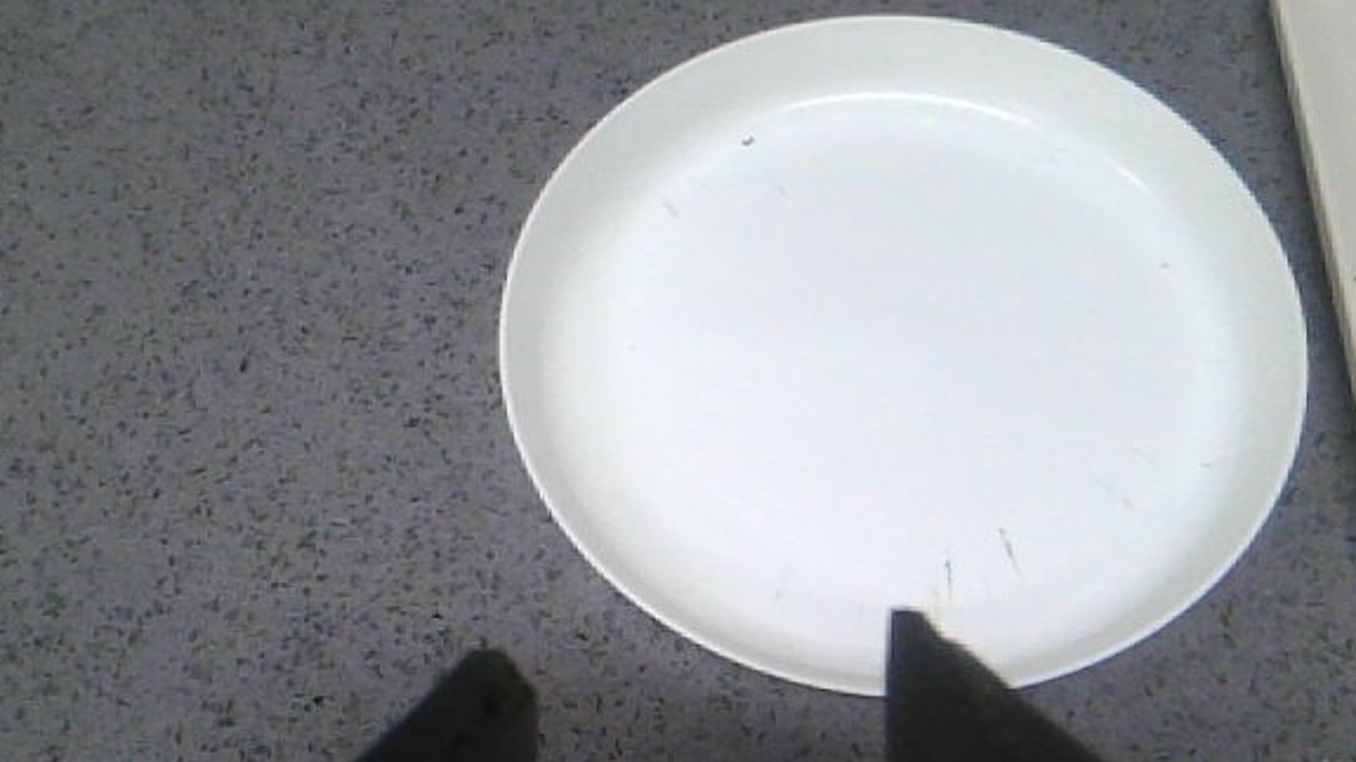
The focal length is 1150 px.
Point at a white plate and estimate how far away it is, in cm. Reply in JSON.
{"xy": [892, 312], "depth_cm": 29.3}
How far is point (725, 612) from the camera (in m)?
0.253
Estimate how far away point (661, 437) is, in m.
0.281
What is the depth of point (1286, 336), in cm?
26.4
